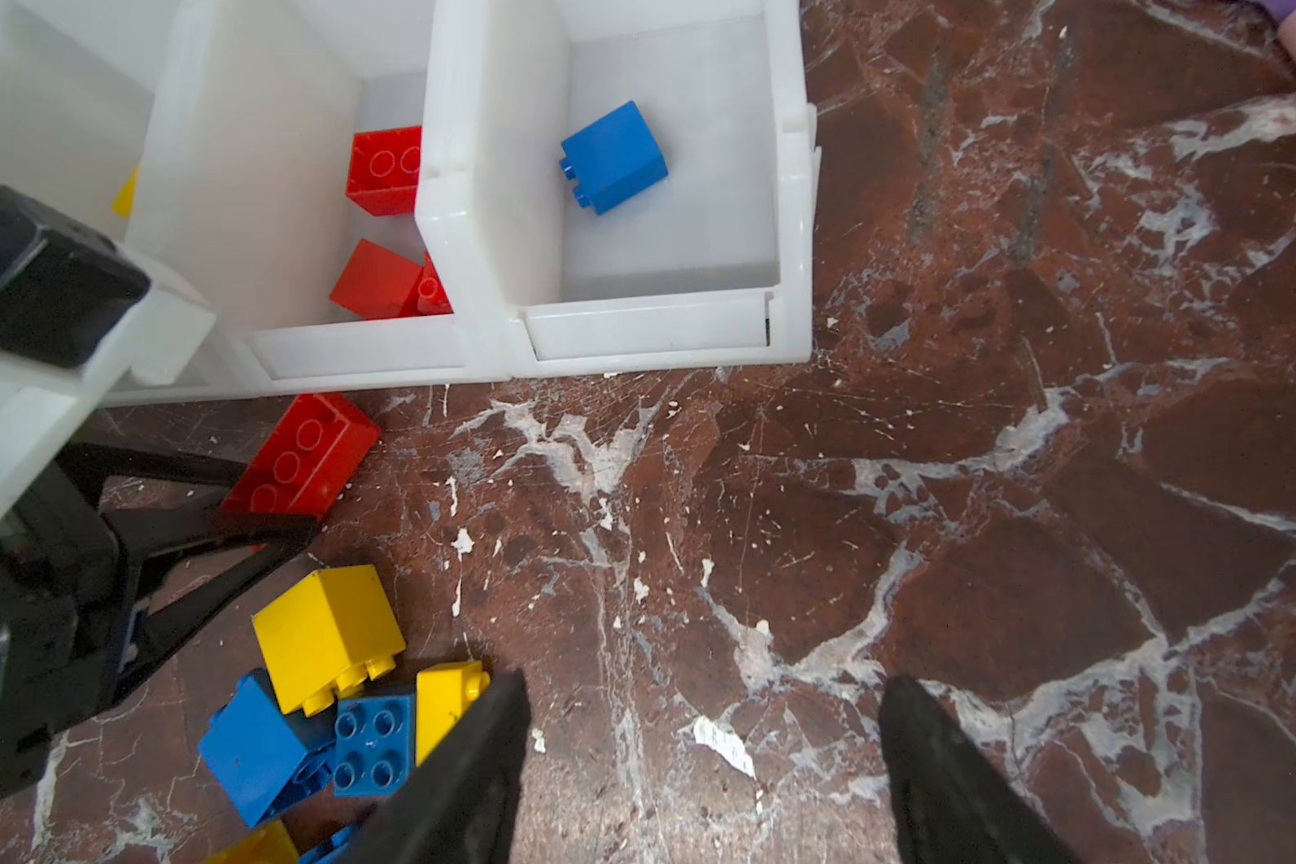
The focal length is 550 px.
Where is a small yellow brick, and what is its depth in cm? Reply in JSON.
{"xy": [453, 684], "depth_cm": 21.4}
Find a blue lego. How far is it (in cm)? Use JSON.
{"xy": [611, 159], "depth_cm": 24.9}
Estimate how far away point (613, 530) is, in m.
0.23
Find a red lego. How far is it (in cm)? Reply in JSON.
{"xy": [323, 437], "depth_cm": 23.9}
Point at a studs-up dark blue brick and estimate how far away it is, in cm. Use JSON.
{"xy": [372, 718], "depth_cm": 21.3}
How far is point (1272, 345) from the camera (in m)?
0.20
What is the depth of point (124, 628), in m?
0.17
